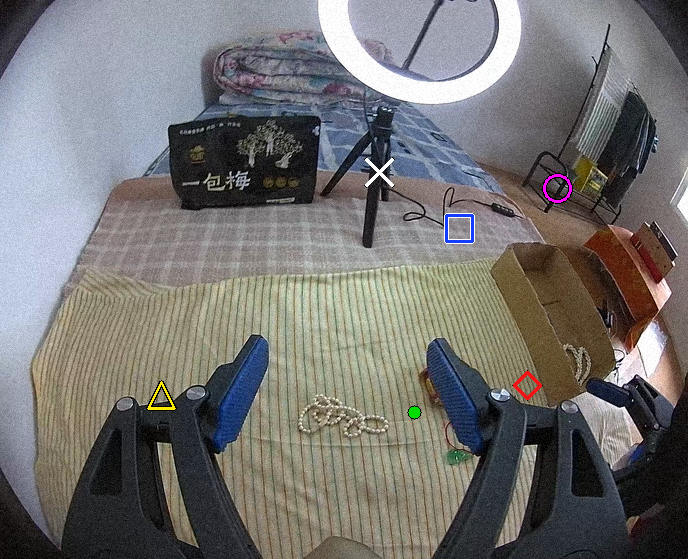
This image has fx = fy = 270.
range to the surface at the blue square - 466 mm
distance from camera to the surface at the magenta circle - 1793 mm
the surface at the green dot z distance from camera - 239 mm
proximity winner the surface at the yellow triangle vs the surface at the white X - The surface at the yellow triangle
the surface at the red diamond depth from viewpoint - 271 mm
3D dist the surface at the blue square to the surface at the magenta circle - 2311 mm
